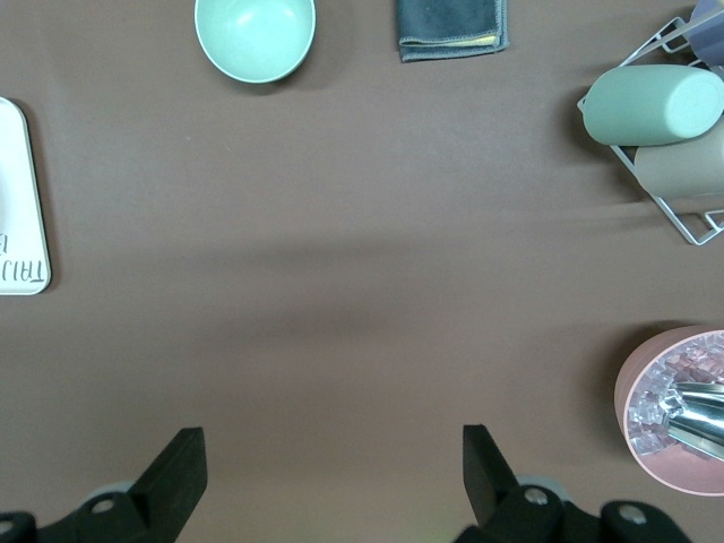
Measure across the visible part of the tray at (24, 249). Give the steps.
Physical span ~ 24.1 cm
Edges: (25, 120), (25, 294)
Span in the image = 294 - 120 = 174 px
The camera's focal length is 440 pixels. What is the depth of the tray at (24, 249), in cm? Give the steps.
Depth = focal length * physical span / span in the image = 440 * 24.1 / 174 = 60.9 cm
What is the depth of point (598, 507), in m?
0.605
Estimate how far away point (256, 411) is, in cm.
63.0
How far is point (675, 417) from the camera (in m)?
0.515
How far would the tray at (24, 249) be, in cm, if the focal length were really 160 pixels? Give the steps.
Depth = focal length * physical span / span in the image = 160 * 24.1 / 174 = 22.2 cm
